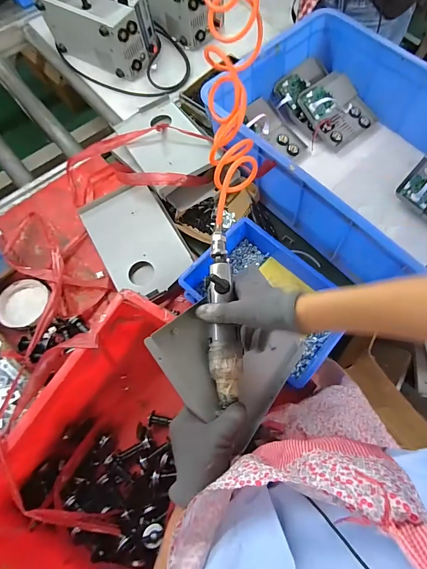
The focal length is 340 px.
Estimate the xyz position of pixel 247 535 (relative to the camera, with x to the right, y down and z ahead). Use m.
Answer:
(0.024, 0.168, 0.238)

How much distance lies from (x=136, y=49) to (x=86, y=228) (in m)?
0.552

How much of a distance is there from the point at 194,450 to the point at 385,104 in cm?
88.7

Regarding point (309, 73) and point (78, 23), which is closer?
point (309, 73)

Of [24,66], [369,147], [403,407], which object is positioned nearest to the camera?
[369,147]

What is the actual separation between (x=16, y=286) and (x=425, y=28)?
1.855 m

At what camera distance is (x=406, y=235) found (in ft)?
2.413

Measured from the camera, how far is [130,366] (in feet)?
2.215

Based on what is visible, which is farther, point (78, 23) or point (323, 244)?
point (78, 23)

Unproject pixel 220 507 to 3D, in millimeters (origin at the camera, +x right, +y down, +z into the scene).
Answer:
(7, 168, 269)

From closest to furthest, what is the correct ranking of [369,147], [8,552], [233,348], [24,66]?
[233,348]
[8,552]
[369,147]
[24,66]

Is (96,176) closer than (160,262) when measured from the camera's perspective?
No

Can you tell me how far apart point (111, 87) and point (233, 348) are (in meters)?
0.951

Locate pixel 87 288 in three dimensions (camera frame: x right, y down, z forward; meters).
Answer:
(-0.266, 0.006, 0.764)

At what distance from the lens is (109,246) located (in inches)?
30.32

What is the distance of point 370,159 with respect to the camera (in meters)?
0.784

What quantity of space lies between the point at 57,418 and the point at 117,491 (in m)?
0.161

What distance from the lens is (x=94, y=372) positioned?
0.623 m

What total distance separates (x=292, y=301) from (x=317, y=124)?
616 mm

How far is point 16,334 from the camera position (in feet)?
2.384

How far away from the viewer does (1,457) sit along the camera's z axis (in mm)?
533

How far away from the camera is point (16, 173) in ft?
3.249

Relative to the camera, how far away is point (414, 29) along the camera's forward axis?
56.98 inches
